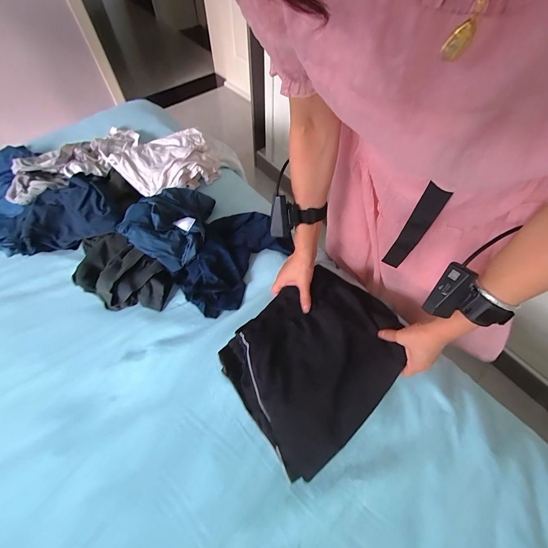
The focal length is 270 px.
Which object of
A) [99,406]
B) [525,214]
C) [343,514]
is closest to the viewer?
[525,214]

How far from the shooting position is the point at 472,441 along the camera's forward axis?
1.425 ft

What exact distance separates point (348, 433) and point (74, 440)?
438mm

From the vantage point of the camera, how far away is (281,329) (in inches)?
19.52

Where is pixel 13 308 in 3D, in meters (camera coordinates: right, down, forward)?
(-0.522, 0.070, 0.537)

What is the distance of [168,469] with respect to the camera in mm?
413

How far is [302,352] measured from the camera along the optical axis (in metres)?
0.473

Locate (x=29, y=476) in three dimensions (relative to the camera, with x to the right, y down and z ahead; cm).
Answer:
(-37.6, 31.2, 41.2)

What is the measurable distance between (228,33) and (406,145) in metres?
2.079

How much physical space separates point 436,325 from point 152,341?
0.487 metres

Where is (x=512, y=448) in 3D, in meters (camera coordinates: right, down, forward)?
(0.392, 0.287, 0.441)

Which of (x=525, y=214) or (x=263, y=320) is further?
(x=263, y=320)

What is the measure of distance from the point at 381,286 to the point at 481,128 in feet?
1.529

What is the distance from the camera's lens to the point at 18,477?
0.411 metres

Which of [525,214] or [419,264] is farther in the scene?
[419,264]

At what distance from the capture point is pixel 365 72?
0.163m

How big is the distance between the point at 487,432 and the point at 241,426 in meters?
0.411

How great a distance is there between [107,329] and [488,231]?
26.54 inches

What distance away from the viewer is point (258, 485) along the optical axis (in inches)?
16.19

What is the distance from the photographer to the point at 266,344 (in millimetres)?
477

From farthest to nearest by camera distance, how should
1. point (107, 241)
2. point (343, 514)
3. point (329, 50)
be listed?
point (107, 241) > point (343, 514) > point (329, 50)

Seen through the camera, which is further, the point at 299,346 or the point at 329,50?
the point at 299,346

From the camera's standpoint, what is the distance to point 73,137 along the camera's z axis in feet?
2.680
